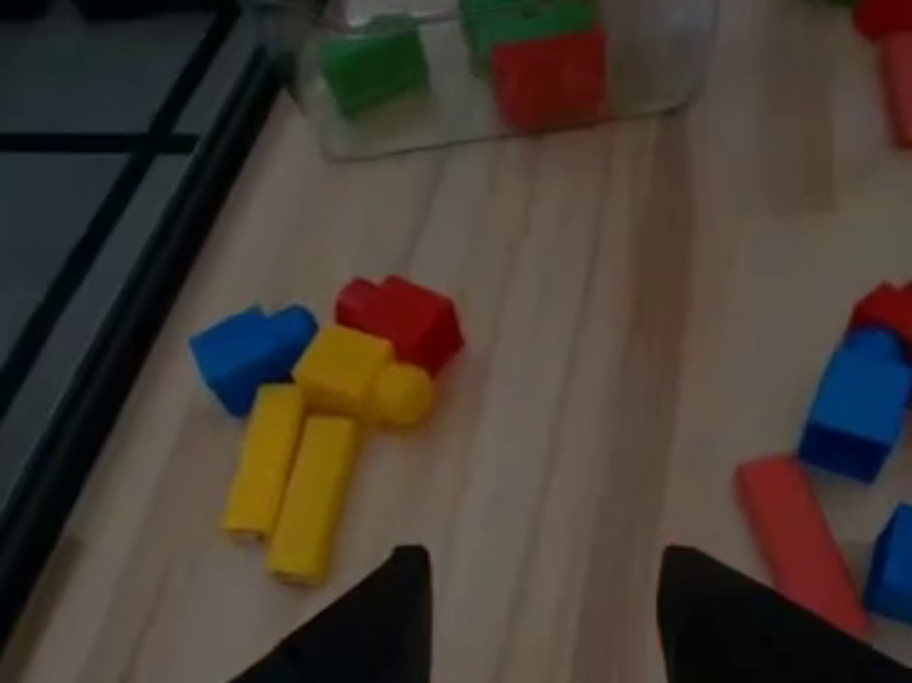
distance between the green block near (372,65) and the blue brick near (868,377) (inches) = 14
